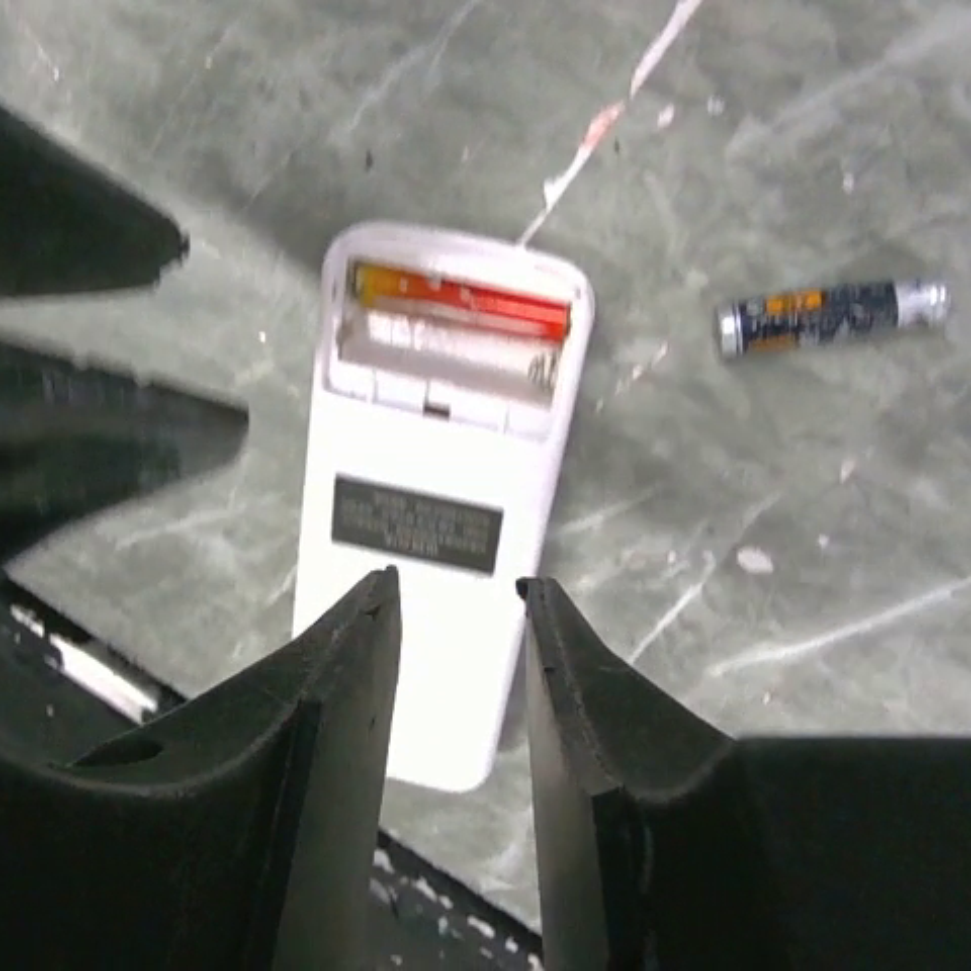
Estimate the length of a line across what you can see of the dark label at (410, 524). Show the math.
Physical span: about 3.7 cm
Opposite edges: (333, 508), (497, 543)
Span in the image = sqrt((497 - 333)^2 + (543 - 508)^2) = 168 px
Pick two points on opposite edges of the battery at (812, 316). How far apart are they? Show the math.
Physical span: about 4.2 cm
Opposite edges: (717, 330), (949, 297)
Span in the image = sqrt((949 - 717)^2 + (330 - 297)^2) = 234 px
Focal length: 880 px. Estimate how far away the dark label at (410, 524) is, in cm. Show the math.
Distance from the camera = focal length * physical span / span in the image = 880 * 3.7 / 168 = 19.4 cm
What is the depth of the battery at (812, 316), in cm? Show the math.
Distance from the camera = focal length * physical span / span in the image = 880 * 4.2 / 234 = 15.8 cm
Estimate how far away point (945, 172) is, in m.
0.16
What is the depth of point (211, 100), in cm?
17.9
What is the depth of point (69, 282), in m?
0.14
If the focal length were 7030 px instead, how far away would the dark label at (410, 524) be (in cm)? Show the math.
Distance from the camera = focal length * physical span / span in the image = 7030 * 3.7 / 168 = 154.8 cm
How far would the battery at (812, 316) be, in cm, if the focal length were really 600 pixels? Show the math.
Distance from the camera = focal length * physical span / span in the image = 600 * 4.2 / 234 = 10.8 cm
